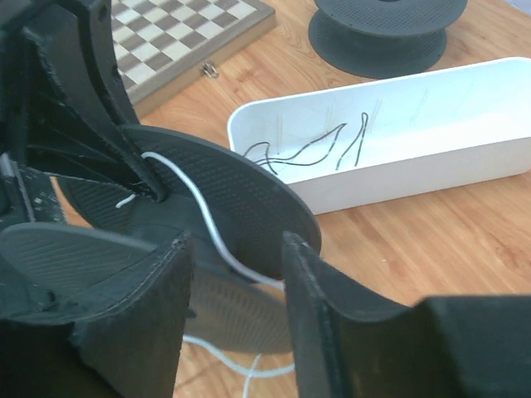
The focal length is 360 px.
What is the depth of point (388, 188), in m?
0.352
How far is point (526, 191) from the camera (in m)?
0.378
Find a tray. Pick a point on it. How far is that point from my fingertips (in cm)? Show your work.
Where the fingertips would meet: pixel (237, 240), depth ≈ 14.9 cm
Tray: pixel (435, 167), depth ≈ 33.3 cm
Forward = object depth - fingertip depth = 33.3 - 14.9 = 18.4 cm
Right of the fingertips ≈ 17.8 cm
Down from the fingertips ≈ -4.6 cm
Straight-line distance = √(forward² + right² + down²) = √(18.4² + 17.8² + (-4.6)²) = 26.0 cm
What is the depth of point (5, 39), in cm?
12.6
